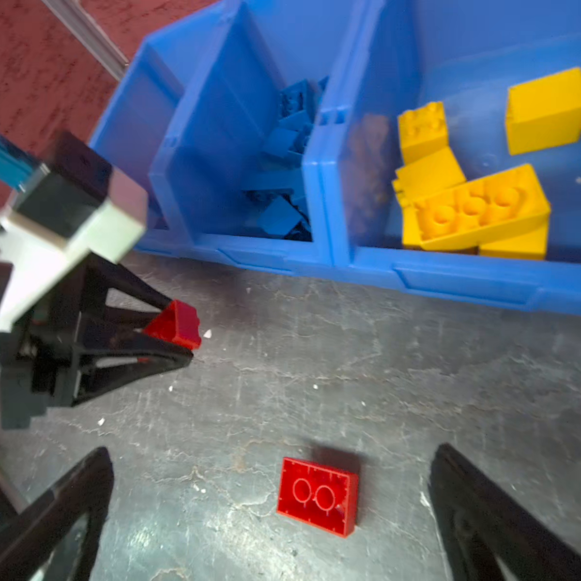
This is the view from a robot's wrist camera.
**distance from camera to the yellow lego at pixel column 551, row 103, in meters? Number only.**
0.212

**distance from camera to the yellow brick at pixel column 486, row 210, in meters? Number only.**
0.190

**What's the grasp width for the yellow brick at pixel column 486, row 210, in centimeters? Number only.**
3.6

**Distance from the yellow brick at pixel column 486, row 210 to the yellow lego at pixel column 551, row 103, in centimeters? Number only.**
9.4

